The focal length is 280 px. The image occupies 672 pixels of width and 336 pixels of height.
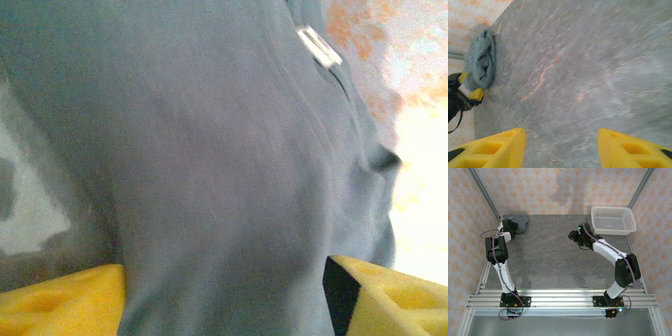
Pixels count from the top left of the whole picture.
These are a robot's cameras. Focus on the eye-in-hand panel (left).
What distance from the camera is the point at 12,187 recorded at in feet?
0.285

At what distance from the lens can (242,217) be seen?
100 millimetres

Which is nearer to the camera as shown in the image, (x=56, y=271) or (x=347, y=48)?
(x=56, y=271)

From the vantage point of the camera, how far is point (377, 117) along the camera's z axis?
0.228 meters

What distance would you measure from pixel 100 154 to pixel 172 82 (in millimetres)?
34

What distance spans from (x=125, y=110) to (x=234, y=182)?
0.147ft

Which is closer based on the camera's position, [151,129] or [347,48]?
[151,129]

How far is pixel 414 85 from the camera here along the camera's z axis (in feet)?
0.663

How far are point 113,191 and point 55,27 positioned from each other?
0.181ft

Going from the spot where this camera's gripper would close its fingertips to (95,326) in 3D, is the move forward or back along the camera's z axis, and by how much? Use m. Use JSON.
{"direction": "back", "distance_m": 0.020}

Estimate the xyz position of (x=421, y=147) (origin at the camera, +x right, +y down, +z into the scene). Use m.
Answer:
(0.161, -0.017, 0.219)

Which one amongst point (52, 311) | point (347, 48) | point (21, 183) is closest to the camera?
point (52, 311)

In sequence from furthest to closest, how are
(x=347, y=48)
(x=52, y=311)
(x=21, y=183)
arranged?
(x=347, y=48)
(x=21, y=183)
(x=52, y=311)

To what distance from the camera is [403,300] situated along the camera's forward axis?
71 millimetres

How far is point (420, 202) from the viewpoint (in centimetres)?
23.9

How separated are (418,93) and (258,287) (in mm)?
197

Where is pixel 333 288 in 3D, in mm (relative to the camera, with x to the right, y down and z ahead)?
(36, 38, 87)

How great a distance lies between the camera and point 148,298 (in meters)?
0.090

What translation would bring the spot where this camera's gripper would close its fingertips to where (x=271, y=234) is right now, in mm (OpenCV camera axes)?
(18, -10, 9)

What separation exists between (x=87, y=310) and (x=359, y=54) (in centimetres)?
24.0

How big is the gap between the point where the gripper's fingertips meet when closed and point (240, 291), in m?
0.011

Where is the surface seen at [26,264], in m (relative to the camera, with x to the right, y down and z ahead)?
(-0.063, 0.031, 0.088)

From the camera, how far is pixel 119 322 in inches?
3.54

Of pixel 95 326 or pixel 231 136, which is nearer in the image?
pixel 95 326

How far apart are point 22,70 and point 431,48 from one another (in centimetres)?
23.6

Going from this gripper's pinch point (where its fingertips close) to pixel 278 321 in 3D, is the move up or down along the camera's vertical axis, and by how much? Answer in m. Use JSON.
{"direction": "down", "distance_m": 0.020}

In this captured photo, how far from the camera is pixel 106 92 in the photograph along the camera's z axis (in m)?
0.085
